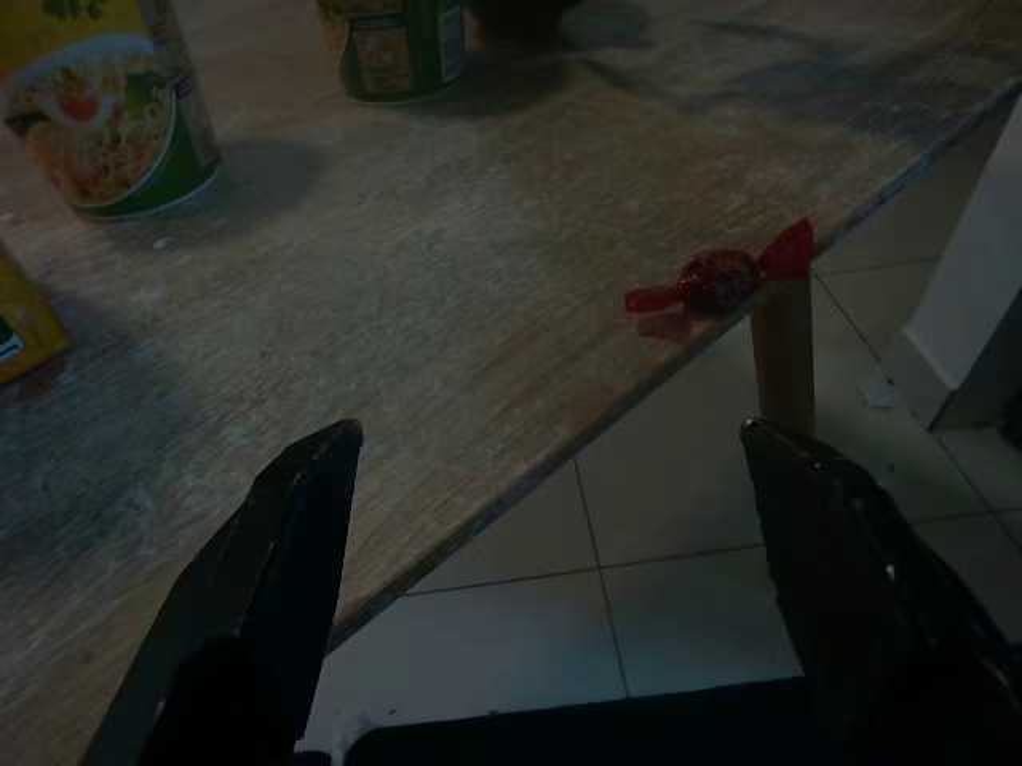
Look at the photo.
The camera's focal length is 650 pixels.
The width across the red sweet located at (719, 280) works out to 3.1cm.
The red sweet located at (719, 280) is at a depth of 23.2cm.
